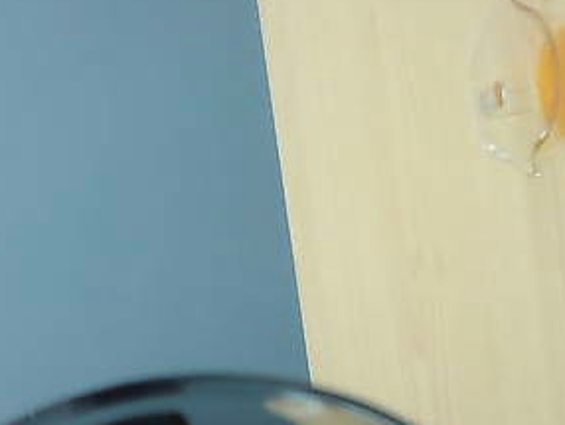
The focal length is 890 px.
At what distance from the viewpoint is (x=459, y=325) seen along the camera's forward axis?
1.684 ft

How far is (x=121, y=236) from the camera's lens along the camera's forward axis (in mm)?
691

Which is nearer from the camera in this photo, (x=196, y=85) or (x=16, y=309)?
(x=16, y=309)

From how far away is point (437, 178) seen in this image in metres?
0.523

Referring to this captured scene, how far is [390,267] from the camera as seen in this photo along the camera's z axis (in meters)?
0.586

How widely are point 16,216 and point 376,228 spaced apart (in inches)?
10.44

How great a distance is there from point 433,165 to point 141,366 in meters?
0.293

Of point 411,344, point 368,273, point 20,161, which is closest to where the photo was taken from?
point 411,344

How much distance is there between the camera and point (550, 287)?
43.3 centimetres

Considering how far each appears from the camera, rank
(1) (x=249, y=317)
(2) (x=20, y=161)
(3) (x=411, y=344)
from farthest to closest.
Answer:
(1) (x=249, y=317) > (2) (x=20, y=161) > (3) (x=411, y=344)

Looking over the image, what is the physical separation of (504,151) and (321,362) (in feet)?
1.004

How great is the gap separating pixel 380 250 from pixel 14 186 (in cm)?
27.3

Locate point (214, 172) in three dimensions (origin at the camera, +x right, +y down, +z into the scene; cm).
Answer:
(-5.5, -3.2, 72.5)

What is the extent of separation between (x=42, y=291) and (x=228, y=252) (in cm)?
14.6

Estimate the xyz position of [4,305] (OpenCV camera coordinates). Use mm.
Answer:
(-200, 67, 656)

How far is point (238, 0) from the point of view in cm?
75.2

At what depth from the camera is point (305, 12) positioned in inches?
26.54

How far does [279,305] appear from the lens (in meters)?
0.732

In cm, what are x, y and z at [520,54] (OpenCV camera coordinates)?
(11.7, -7.8, 44.0)

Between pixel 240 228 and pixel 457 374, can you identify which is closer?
pixel 457 374

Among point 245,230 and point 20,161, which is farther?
point 245,230

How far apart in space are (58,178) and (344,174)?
0.215 meters

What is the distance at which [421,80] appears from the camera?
0.529 metres
